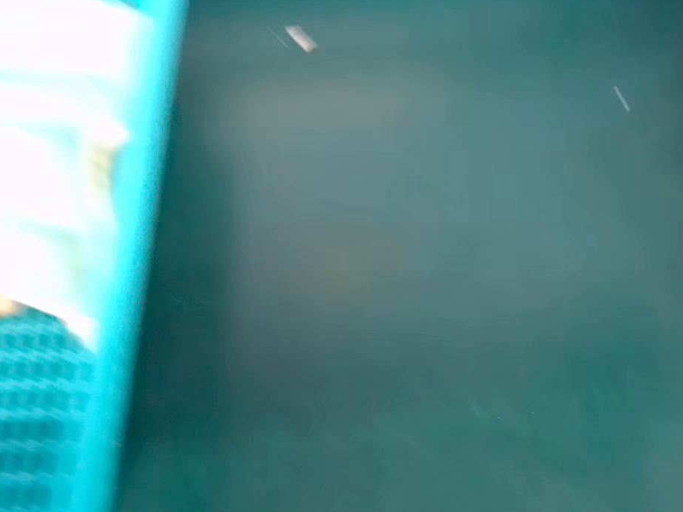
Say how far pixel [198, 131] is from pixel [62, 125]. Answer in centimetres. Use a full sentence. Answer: The segment joining pixel [198, 131] and pixel [62, 125] has a length of 8.9 centimetres.
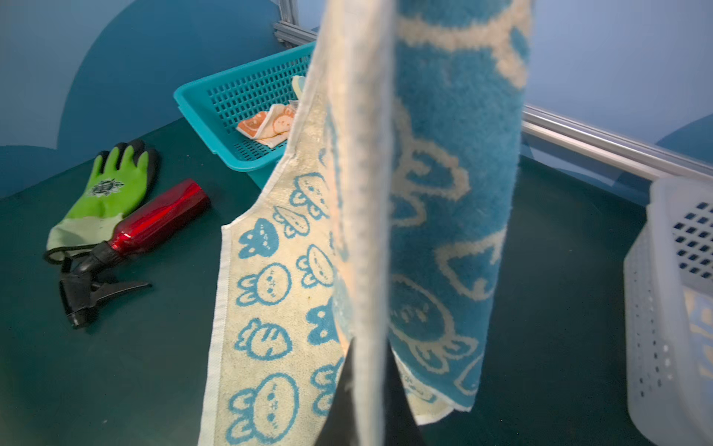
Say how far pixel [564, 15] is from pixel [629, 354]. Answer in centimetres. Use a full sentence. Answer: The segment joining pixel [564, 15] and pixel [629, 354] has a length of 39.0 centimetres.
